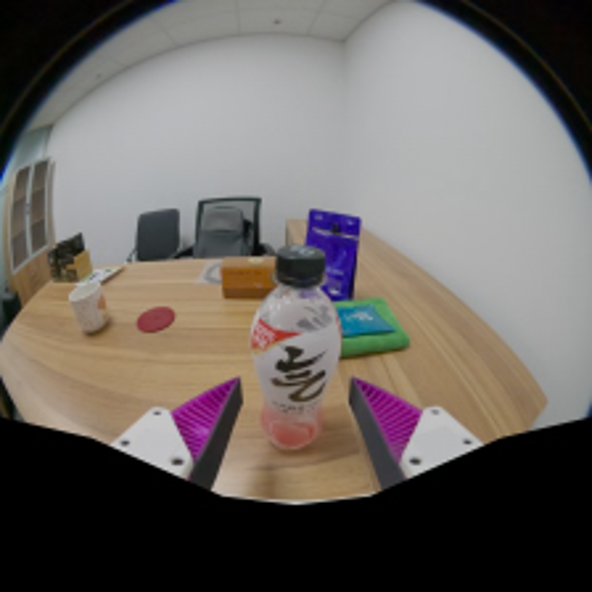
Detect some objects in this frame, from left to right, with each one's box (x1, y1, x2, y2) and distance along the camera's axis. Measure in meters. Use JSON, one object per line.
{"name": "black office chair", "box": [127, 209, 182, 262], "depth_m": 1.428}
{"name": "red round coaster", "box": [137, 307, 174, 333], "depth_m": 0.415}
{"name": "black office chair", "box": [180, 196, 275, 259], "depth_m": 1.237}
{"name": "brown box", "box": [219, 256, 275, 299], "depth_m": 0.482}
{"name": "plastic drink bottle", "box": [251, 246, 341, 449], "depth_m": 0.136}
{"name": "blue packet", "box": [307, 209, 362, 301], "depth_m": 0.457}
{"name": "green cloth", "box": [333, 299, 410, 357], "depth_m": 0.365}
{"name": "blue packet", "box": [338, 304, 396, 338], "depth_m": 0.394}

